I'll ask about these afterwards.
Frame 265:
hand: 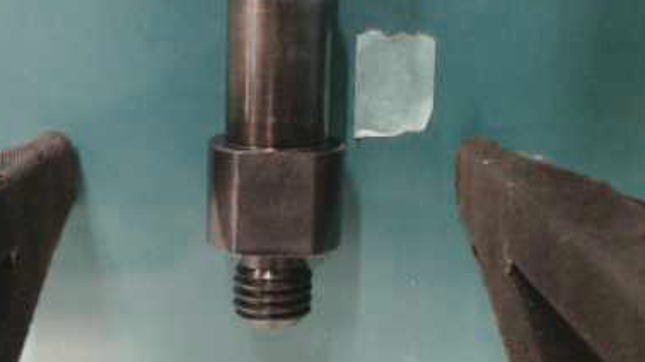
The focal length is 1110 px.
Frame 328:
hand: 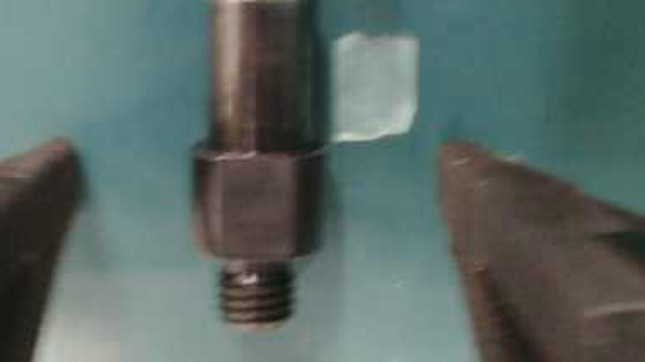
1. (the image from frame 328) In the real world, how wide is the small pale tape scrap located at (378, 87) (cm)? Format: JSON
{"value_cm": 1.3}
